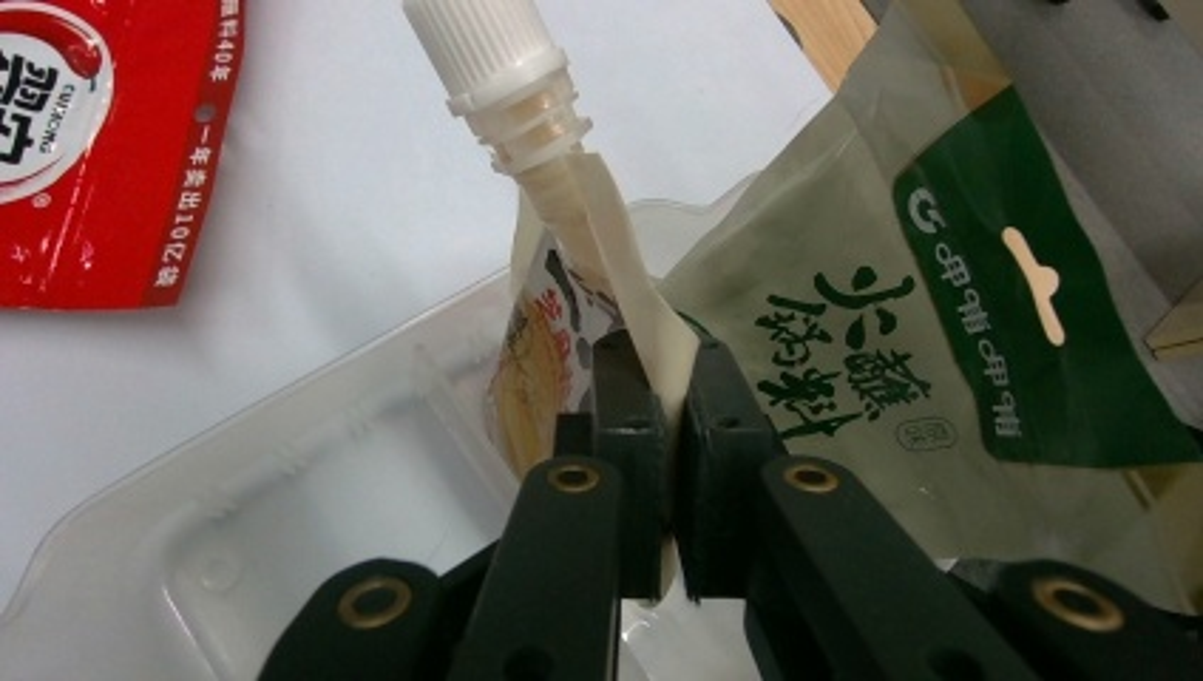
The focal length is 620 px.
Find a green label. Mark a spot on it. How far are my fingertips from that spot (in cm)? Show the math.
Where the fingertips would meet: at (649, 375), depth ≈ 11.2 cm
Green label: at (1071, 404), depth ≈ 11.7 cm
Forward = object depth - fingertip depth = 11.7 - 11.2 = 0.5 cm
Right of the fingertips ≈ 8.1 cm
Down from the fingertips ≈ 0.6 cm
Total distance = sqrt(forward^2 + right^2 + down^2) = sqrt(0.5^2 + 8.1^2 + 0.6^2) = 8.1 cm
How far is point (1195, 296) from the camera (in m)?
1.246
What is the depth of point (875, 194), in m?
0.156
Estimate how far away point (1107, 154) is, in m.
1.327
